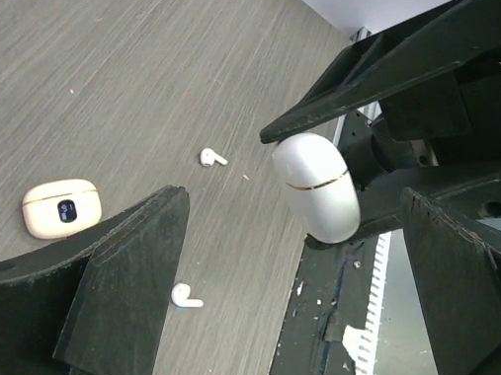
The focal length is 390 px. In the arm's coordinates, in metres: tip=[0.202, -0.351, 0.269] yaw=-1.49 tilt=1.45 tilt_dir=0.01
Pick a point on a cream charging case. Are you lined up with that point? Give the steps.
Cream charging case: at (60, 208)
Spot straight below the gripper: (293, 193)
Gap right in the picture ≈ -0.075 m
Gap up in the picture ≈ 0.054 m, after correcting for the viewing angle (in raw pixels, the point is below the landing spot)
Picture right, in the arm's axes = (cos(yaw), sin(yaw)) = (cos(-1.49), sin(-1.49)) = (0.081, -0.997)
Picture up, in the arm's axes = (-sin(yaw), cos(yaw)) = (0.997, 0.081)
Move = gap right * picture right + gap up * picture up = -0.075 * (0.081, -0.997) + 0.054 * (0.997, 0.081) = (0.048, 0.079) m
Goal = tip + move = (0.202, -0.351) + (0.048, 0.079) = (0.250, -0.272) m
Length of the move = sqrt(0.048^2 + 0.079^2) = 0.092 m
Lined up (within 0.02 m)? 0.092 >= 0.02, so no
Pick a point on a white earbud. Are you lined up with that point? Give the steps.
White earbud: at (181, 291)
Spot straight below the gripper: (293, 193)
Gap right in the picture ≈ 0.037 m, after correcting for the viewing angle (in raw pixels, the point is left of the landing spot)
Gap up in the picture ≈ 0.007 m, after correcting for the viewing angle (in raw pixels, the point is below the landing spot)
Picture right, in the arm's axes = (cos(yaw), sin(yaw)) = (cos(-1.49), sin(-1.49)) = (0.081, -0.997)
Picture up, in the arm's axes = (-sin(yaw), cos(yaw)) = (0.997, 0.081)
Move = gap right * picture right + gap up * picture up = 0.037 * (0.081, -0.997) + 0.007 * (0.997, 0.081) = (0.010, -0.036) m
Goal = tip + move = (0.202, -0.351) + (0.010, -0.036) = (0.212, -0.387) m
Length of the move = sqrt(0.010^2 + (-0.036)^2) = 0.037 m
Lined up (within 0.02 m)? 0.037 >= 0.02, so no
